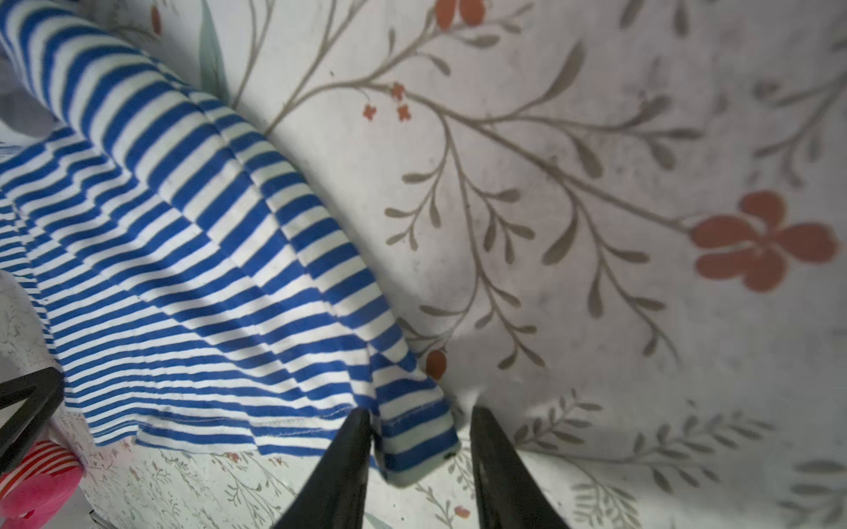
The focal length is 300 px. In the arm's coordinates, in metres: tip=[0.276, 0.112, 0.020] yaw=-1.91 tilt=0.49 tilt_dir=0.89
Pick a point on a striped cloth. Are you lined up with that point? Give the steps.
Striped cloth: pixel (222, 331)
Where the gripper would land: (417, 426)
Gap right in the picture ≈ -0.089 m
Gap up in the picture ≈ 0.011 m
Picture right, in the arm's axes = (cos(yaw), sin(yaw)) = (cos(-1.91), sin(-1.91)) = (-0.333, -0.943)
Picture up, in the arm's axes = (-sin(yaw), cos(yaw)) = (0.943, -0.333)
Move = gap right * picture right + gap up * picture up = -0.089 * (-0.333, -0.943) + 0.011 * (0.943, -0.333) = (0.040, 0.080) m
Target = tip + move = (0.276, 0.112) + (0.040, 0.080) = (0.316, 0.192) m
Length of the move = sqrt(0.040^2 + 0.080^2) = 0.089 m
Lined up (within 0.02 m)? 0.089 >= 0.02, so no
